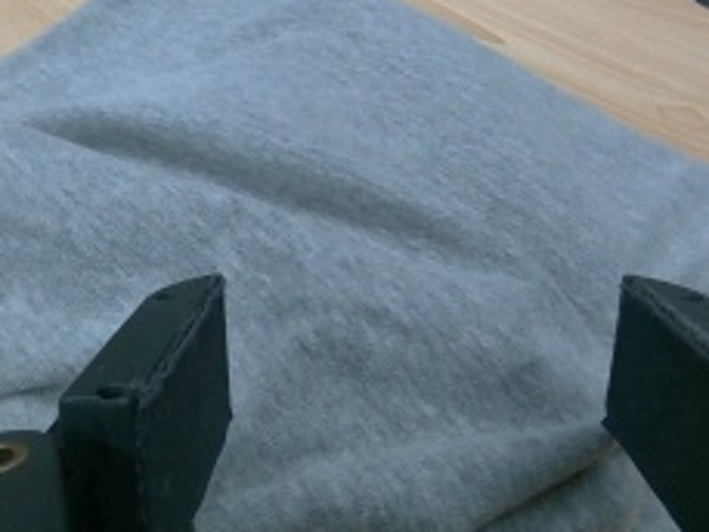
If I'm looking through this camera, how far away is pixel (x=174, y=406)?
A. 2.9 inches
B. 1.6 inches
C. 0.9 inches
A.

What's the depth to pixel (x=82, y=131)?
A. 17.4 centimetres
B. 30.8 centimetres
A.

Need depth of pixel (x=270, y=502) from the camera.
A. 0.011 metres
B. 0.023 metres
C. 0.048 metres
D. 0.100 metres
D.

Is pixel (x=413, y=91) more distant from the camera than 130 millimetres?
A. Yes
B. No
A.

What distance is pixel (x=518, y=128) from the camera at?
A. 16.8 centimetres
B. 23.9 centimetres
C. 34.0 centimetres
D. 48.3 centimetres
A.

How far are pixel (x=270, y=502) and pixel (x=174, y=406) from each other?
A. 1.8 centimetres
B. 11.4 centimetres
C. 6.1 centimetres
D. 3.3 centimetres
D.

